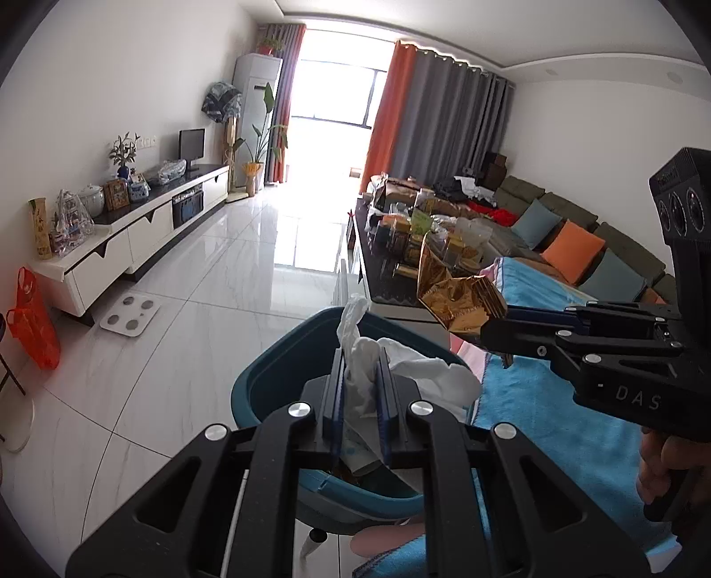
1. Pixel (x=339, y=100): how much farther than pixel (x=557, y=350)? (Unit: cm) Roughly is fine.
318 cm
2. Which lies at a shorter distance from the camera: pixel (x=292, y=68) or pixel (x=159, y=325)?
Pixel (x=159, y=325)
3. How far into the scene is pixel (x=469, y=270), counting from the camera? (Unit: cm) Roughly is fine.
106 cm
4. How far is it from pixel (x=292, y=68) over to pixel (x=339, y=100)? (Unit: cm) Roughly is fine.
86 cm
